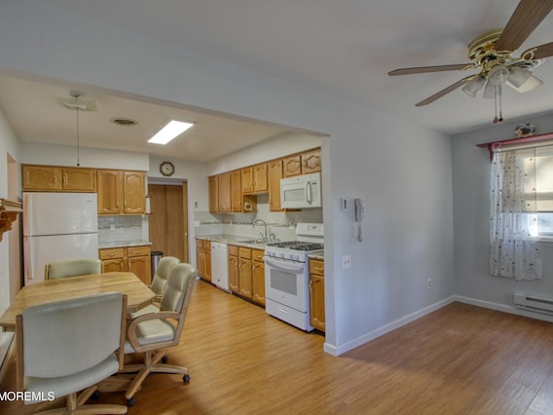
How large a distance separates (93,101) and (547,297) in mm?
5476

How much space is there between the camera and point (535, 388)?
2270 mm

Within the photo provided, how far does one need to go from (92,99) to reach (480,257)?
512 cm

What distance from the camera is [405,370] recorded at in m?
2.53

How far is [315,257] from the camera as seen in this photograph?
10.4 feet

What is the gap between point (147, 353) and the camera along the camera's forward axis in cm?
233

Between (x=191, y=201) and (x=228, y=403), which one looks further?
(x=191, y=201)

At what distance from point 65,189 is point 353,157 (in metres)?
4.33

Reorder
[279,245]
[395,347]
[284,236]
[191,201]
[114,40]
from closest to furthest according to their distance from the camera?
[114,40], [395,347], [279,245], [284,236], [191,201]

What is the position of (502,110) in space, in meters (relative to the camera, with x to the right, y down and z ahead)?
(2.57, -1.10, 3.31)

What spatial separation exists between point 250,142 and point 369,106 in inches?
77.2

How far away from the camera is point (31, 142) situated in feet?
13.6

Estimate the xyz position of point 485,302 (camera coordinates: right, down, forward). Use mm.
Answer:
(2917, 1328, 4067)

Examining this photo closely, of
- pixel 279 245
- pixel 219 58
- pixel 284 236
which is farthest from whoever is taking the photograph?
pixel 284 236

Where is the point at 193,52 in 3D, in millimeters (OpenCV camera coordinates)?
(-570, -1060, 1942)

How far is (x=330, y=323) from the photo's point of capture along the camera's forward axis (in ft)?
9.36

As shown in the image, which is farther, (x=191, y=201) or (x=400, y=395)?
(x=191, y=201)

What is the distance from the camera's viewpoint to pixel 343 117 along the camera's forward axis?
9.58 ft

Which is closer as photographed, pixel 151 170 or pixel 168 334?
pixel 168 334

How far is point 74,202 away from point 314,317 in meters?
3.80

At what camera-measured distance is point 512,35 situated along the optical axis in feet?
4.88

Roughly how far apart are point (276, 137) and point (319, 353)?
112 inches

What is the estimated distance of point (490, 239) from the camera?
13.0ft
